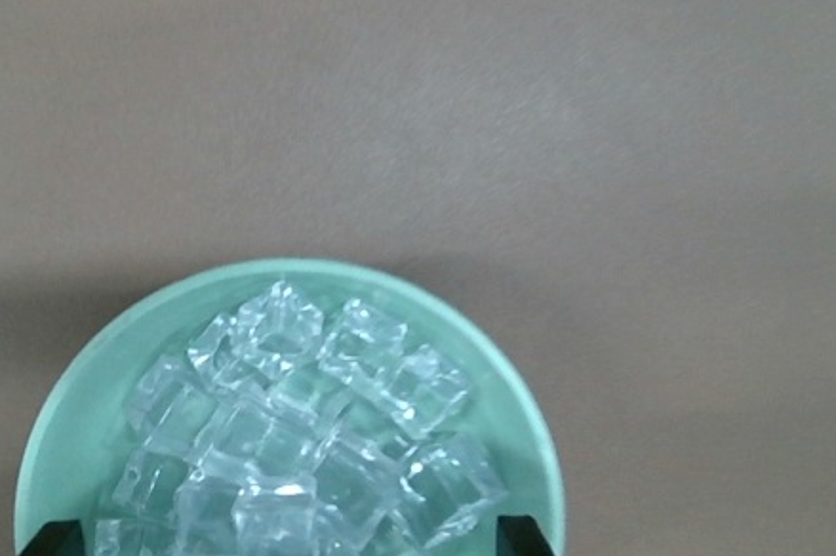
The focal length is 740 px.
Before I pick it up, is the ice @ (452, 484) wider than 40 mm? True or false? false
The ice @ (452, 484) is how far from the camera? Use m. 0.203 m from the camera.
